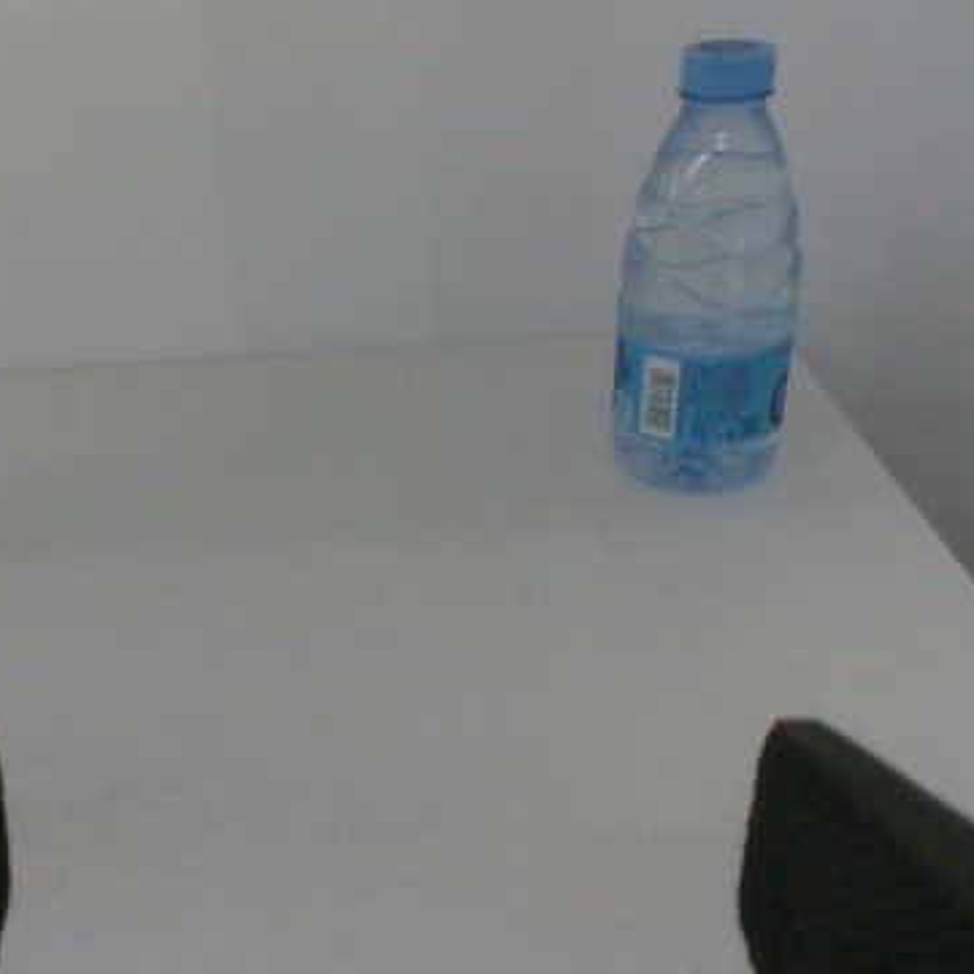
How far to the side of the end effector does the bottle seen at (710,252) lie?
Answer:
13.3 centimetres to the right
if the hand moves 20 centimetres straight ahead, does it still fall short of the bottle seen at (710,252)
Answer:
yep
